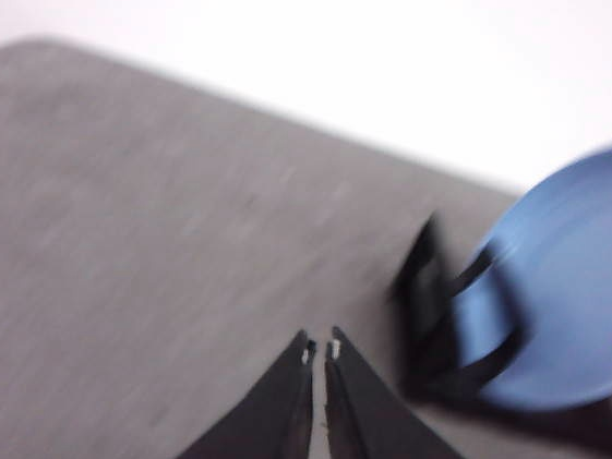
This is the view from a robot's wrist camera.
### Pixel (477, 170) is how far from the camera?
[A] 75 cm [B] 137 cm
[A] 75 cm

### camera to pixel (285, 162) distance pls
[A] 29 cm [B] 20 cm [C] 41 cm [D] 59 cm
[D] 59 cm

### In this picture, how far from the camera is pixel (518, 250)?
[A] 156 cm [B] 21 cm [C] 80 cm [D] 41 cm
[D] 41 cm

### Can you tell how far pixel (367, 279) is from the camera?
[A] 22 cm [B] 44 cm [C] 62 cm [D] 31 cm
[B] 44 cm

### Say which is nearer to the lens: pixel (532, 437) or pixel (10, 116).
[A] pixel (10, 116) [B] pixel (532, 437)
[B] pixel (532, 437)

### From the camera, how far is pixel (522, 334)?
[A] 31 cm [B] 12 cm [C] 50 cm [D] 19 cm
[A] 31 cm

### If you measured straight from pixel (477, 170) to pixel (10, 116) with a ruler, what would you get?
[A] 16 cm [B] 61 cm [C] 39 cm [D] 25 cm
[B] 61 cm

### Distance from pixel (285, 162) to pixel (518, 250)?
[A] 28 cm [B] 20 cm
[A] 28 cm

